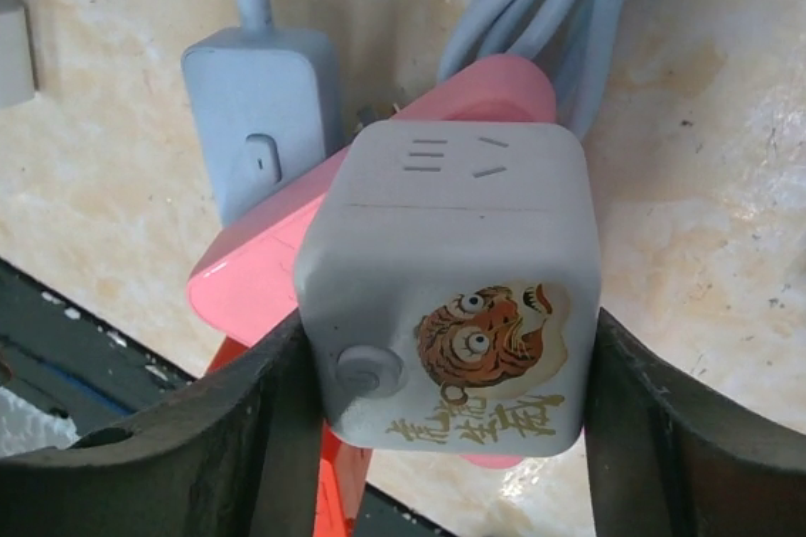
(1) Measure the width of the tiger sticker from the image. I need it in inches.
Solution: ~1.0 inches.
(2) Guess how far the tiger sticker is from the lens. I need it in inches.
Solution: ~4.4 inches.
